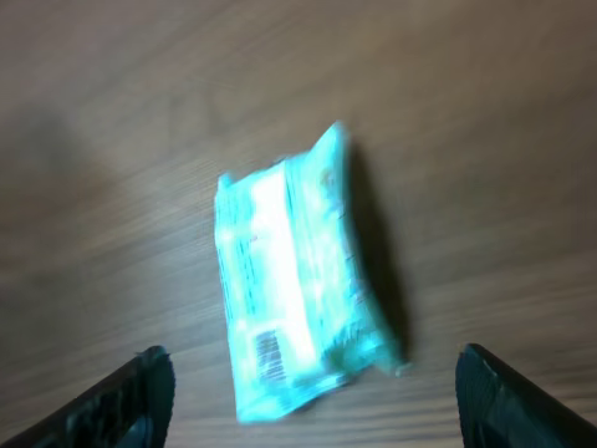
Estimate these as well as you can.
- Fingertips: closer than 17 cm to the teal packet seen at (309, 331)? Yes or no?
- Yes
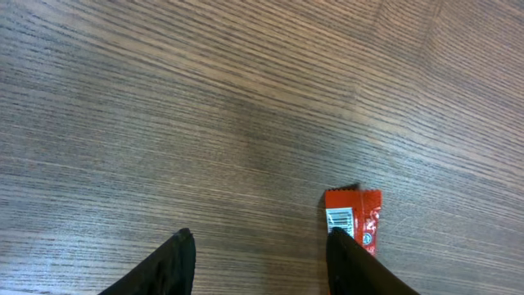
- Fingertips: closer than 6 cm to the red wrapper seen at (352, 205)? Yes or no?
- No
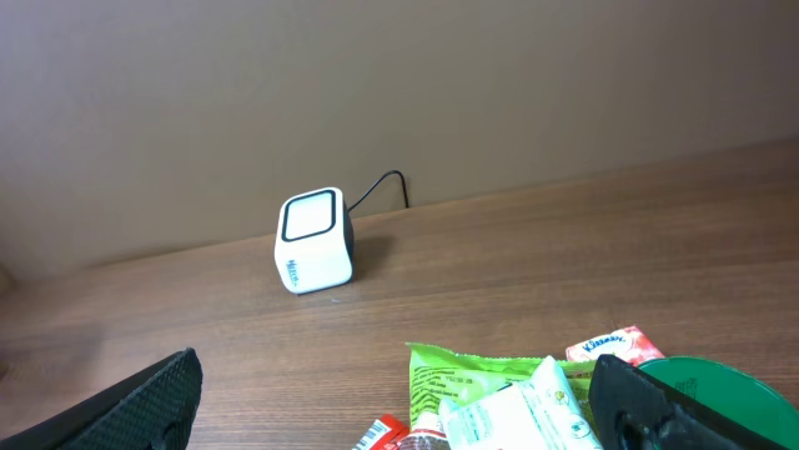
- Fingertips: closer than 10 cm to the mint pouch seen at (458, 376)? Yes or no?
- No
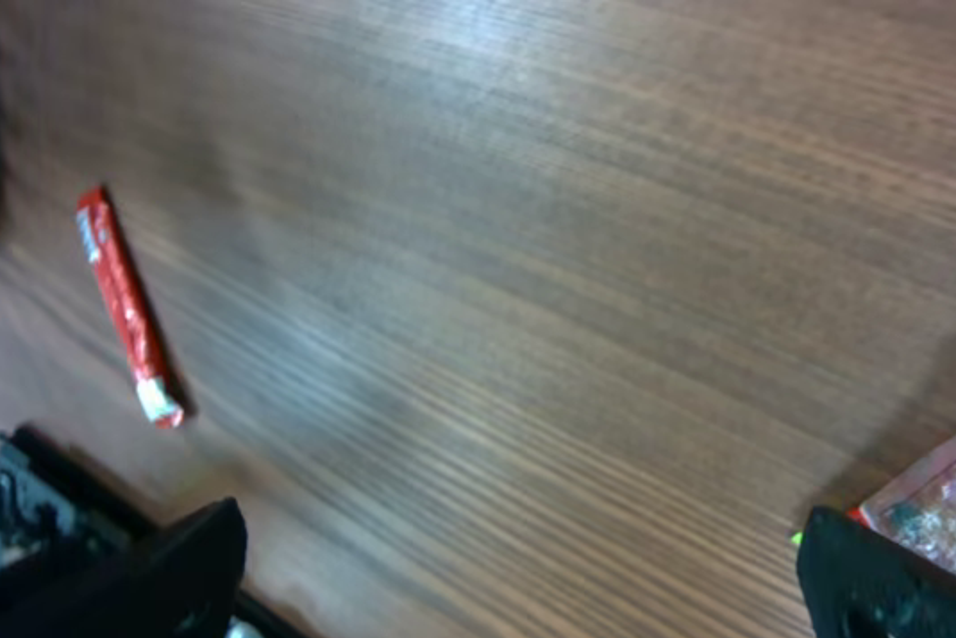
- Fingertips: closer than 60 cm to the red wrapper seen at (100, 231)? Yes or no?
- Yes
